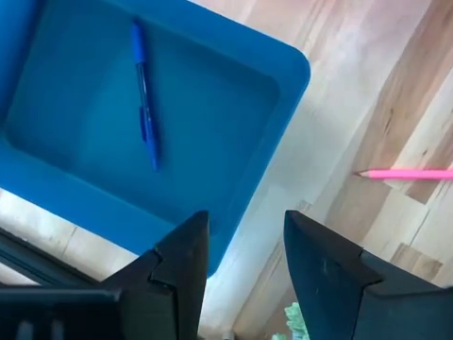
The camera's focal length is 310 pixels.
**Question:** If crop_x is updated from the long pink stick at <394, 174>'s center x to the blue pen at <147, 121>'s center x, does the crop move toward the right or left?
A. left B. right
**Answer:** A

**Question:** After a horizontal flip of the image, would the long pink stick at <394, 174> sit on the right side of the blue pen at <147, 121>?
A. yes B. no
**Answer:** B

